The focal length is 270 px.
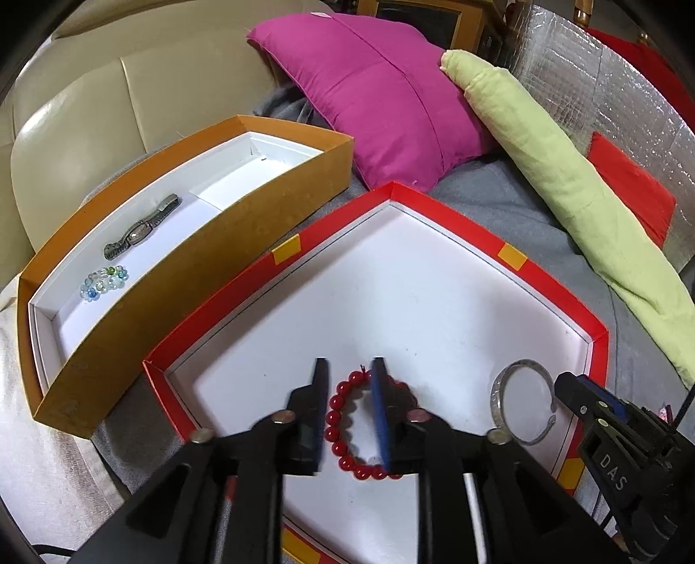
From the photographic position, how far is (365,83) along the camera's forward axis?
0.24 m

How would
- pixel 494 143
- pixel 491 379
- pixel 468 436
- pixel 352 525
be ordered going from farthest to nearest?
pixel 494 143 → pixel 491 379 → pixel 352 525 → pixel 468 436

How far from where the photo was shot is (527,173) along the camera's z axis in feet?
0.94

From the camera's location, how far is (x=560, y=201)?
0.27 meters

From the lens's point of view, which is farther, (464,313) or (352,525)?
(464,313)

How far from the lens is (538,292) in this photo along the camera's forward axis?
0.659ft

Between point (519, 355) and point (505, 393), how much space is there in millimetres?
35

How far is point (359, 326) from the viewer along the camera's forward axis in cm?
17.8

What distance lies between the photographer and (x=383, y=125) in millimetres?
255

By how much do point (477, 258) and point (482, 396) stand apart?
13.1 cm

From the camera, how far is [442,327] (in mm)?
182

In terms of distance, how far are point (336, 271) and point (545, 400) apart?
0.632ft

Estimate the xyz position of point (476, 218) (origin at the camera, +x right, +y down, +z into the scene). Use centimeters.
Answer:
(14.5, -8.8, 26.4)

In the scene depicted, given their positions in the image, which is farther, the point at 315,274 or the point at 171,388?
the point at 315,274

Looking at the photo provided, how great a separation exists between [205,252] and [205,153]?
17.7 cm

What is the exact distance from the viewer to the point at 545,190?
0.28m

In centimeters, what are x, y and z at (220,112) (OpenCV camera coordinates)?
(-18.6, -27.4, 29.1)

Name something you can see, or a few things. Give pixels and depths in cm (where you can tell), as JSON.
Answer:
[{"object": "grey watch", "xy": [141, 227], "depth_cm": 21.0}, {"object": "red tray", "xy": [437, 208], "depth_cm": 23.1}, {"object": "red bead bracelet", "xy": [347, 425]}, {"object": "orange box", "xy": [183, 277], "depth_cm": 15.1}, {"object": "silver bangle", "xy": [499, 399]}]
